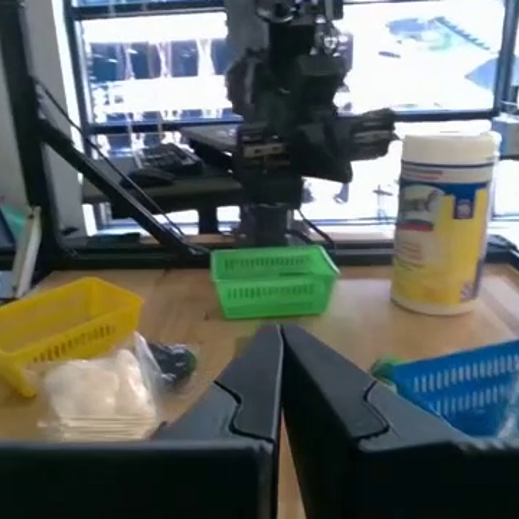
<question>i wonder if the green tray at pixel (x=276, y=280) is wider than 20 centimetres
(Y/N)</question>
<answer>N</answer>
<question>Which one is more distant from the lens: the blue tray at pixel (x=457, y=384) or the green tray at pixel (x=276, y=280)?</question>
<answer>It's the green tray.</answer>
